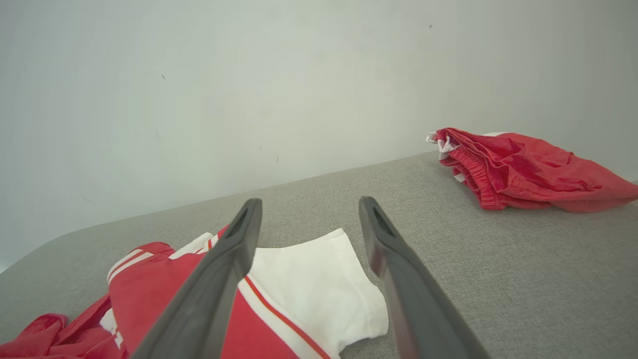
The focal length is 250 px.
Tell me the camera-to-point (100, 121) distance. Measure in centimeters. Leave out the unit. 58.8
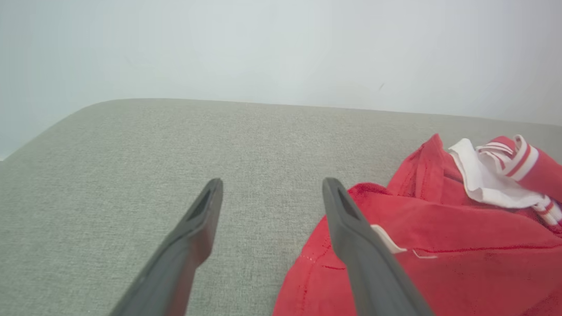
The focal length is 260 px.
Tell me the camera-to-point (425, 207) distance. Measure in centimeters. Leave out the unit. 15.2
